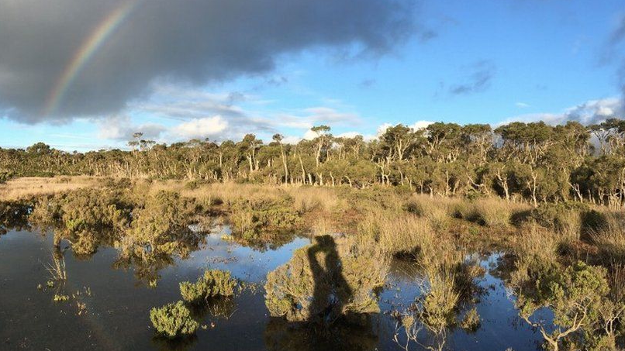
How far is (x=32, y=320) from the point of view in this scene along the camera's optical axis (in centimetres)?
738

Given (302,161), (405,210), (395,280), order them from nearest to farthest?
(395,280)
(405,210)
(302,161)

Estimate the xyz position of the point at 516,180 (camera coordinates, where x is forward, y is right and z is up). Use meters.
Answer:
(29.95, 15.29, -0.41)

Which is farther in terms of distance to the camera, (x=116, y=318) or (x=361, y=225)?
(x=361, y=225)

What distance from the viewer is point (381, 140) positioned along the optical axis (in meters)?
62.2

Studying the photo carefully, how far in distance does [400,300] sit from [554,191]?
21.3 m

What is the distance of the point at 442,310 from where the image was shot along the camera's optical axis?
779cm

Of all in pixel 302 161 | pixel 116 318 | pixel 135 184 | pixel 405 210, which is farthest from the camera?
pixel 302 161

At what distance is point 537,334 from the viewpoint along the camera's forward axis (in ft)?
25.3

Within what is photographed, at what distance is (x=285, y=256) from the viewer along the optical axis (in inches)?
532

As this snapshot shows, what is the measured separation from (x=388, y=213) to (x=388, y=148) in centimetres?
4408

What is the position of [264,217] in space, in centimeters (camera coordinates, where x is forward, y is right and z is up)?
(1850, -238, -204)

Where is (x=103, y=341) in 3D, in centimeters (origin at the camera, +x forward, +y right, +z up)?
(673, -378, -300)

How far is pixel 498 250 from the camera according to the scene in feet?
45.6

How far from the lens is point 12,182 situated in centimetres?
3863

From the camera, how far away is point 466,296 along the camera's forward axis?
939 centimetres

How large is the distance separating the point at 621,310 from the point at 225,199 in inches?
900

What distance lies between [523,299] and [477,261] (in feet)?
18.0

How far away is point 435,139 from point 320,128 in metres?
17.7

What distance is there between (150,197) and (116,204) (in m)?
1.80

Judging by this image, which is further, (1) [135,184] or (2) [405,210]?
(1) [135,184]

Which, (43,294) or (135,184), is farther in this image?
(135,184)

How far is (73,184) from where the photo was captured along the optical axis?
3492cm
